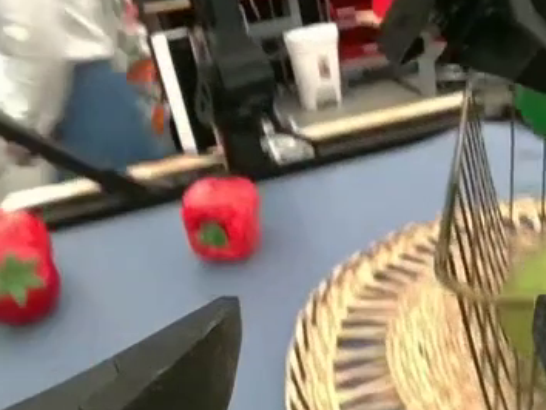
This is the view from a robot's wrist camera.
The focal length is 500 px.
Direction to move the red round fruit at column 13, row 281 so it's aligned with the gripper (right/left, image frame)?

right

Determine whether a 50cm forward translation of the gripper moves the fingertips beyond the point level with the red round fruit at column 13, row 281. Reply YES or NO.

YES

